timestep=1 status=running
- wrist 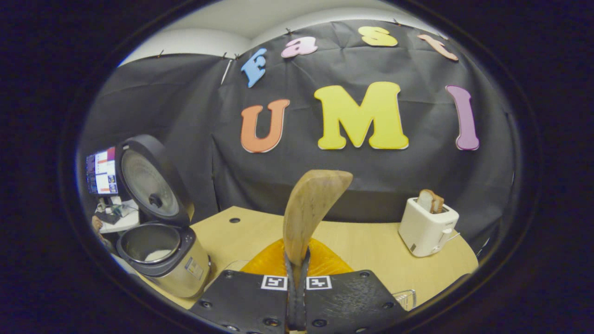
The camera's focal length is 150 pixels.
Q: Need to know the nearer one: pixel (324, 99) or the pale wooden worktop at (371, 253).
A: pale wooden worktop at (371, 253)
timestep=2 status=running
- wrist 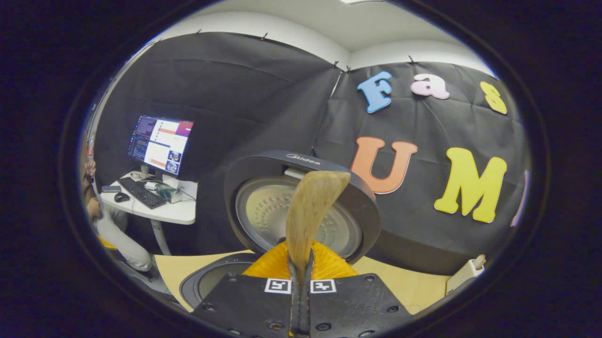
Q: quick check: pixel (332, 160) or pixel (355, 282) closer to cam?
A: pixel (355, 282)
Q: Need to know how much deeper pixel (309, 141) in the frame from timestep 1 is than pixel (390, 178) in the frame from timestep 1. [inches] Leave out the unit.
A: 5.9
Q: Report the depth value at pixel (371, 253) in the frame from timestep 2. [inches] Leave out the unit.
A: 25.1
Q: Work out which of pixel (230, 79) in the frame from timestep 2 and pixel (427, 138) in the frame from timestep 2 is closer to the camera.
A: pixel (427, 138) in the frame from timestep 2
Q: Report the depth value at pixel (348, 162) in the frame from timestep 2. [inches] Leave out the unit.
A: 33.4
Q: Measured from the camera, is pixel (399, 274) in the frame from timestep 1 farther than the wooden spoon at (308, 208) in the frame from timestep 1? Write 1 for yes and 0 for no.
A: 1
